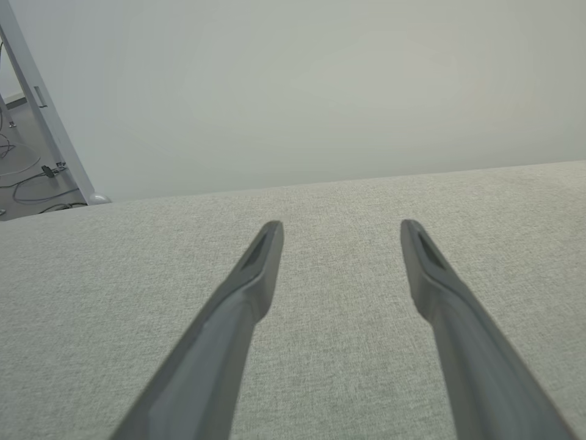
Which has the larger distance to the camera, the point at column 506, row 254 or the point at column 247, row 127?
The point at column 247, row 127
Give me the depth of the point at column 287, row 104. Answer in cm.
53.3 cm
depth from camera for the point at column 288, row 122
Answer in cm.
55.2 cm
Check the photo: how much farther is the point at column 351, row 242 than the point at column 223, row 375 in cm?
19.8 cm
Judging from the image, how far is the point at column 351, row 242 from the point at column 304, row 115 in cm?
35.3 cm
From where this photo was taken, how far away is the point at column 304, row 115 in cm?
54.4 cm
